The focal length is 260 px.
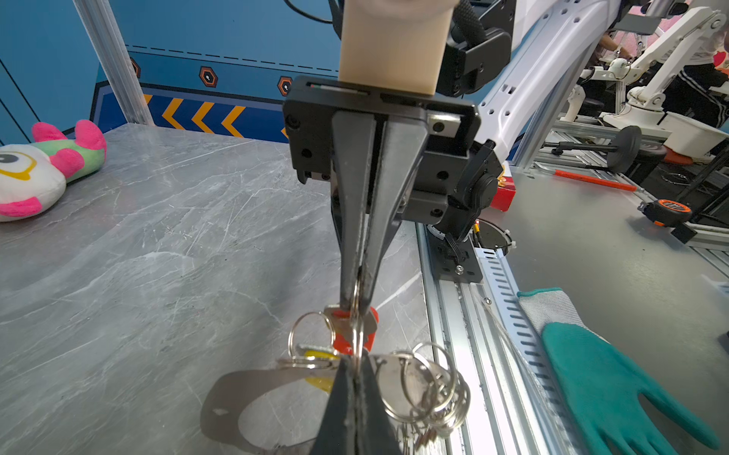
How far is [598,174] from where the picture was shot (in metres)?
0.665

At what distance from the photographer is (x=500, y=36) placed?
0.193m

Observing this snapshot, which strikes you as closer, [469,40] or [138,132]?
[469,40]

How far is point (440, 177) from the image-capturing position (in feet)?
0.498

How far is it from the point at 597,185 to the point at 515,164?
0.190 meters

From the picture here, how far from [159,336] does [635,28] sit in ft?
3.476

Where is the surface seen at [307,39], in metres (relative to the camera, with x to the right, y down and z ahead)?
(-0.106, -0.380, 0.565)

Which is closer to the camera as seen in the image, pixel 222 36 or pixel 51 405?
pixel 51 405

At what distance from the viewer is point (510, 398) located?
0.255m

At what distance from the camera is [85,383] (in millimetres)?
230

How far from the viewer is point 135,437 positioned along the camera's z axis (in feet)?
0.678

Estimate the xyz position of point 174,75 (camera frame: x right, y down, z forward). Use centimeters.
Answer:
(-44.8, -34.3, 63.3)

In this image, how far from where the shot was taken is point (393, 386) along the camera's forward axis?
0.334 ft

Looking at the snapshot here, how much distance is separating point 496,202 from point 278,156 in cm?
46.4

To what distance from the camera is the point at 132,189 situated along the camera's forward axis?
0.441 metres

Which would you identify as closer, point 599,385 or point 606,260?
point 599,385

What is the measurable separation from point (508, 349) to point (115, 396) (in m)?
0.393
